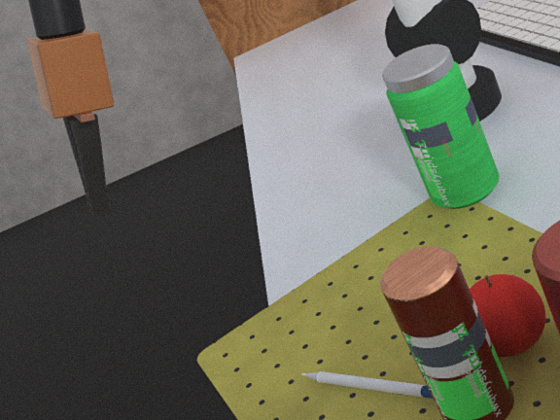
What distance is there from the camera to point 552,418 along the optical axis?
61.5 centimetres

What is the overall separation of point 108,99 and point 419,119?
0.922ft

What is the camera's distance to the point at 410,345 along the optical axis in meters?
0.604

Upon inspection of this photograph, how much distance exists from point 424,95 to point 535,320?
0.245 m

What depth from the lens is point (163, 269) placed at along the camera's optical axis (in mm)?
2547

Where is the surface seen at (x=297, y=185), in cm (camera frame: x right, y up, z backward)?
(2.1, 2.9, -106.0)

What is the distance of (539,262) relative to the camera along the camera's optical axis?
58.0 cm

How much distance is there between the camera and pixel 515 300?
0.650 m

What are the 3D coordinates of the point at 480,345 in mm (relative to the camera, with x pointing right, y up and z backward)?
(133, -90, -598)

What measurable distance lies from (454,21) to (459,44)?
25 millimetres

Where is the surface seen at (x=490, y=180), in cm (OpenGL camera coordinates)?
(20.1, 2.8, -86.0)

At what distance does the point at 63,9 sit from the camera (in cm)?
73.3

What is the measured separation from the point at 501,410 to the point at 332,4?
3.386 feet

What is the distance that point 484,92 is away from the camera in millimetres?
985

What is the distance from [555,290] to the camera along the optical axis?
570 mm

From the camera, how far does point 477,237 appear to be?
82.1 centimetres
